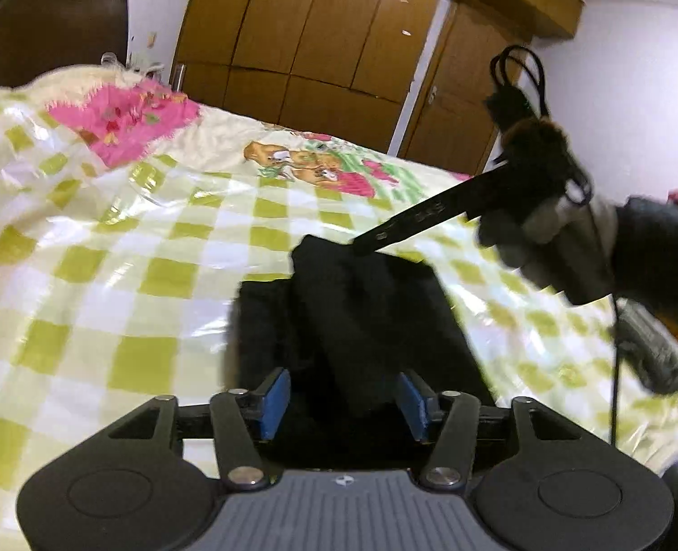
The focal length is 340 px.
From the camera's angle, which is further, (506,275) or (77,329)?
(506,275)

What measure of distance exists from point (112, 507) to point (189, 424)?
0.149ft

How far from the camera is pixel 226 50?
1859mm

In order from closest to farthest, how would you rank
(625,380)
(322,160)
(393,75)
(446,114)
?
(625,380), (322,160), (393,75), (446,114)

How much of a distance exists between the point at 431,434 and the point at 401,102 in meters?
2.58

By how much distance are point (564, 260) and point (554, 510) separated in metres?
0.22

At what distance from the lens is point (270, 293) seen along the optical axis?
30.7cm

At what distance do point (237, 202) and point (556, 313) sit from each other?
1.949 feet

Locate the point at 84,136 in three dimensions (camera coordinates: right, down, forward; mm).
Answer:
(-545, -308, 524)

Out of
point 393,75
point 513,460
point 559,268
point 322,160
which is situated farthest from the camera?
point 393,75

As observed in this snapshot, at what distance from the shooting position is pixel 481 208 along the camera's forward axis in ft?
0.72

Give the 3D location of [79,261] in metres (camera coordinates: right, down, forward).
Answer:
(-0.291, -0.021, 0.295)

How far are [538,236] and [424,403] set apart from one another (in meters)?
0.17

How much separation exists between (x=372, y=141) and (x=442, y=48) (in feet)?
4.13

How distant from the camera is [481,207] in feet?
0.72

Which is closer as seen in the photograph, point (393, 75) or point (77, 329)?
point (77, 329)

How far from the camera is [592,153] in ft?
6.22

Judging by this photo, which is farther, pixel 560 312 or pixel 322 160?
pixel 322 160

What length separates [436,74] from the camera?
2.58 m

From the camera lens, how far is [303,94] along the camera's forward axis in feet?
6.95

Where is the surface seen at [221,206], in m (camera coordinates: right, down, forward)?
(-0.186, -0.110, 0.504)

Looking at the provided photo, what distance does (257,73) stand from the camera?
1.99 metres

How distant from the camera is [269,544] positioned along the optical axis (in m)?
0.04
